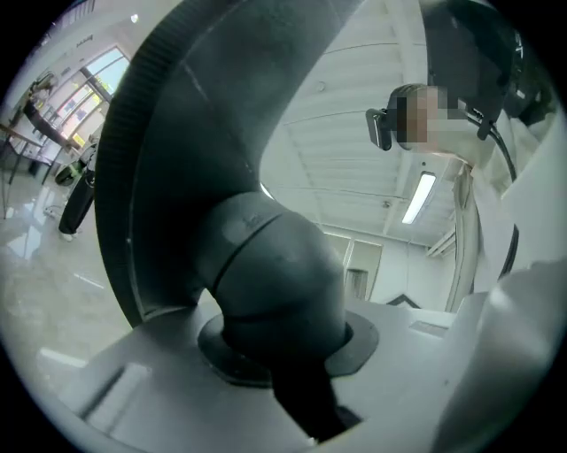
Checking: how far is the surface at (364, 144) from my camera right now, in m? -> 1.492 m
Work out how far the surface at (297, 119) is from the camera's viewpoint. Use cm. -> 159.4 cm
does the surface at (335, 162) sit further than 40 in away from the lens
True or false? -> true
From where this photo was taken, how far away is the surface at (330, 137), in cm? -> 164.8 cm
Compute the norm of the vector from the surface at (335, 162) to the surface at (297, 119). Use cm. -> 91.6 cm
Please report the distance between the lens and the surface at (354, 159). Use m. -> 1.789 m
